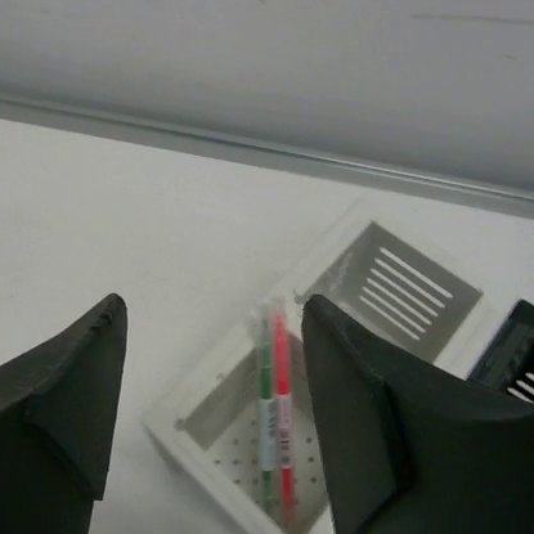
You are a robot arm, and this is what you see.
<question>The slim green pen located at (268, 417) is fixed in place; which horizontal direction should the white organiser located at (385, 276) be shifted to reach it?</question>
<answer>left</answer>
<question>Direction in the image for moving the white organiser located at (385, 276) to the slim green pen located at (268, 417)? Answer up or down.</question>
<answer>down</answer>
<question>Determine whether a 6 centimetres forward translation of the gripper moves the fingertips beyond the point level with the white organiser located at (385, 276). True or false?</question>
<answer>false</answer>
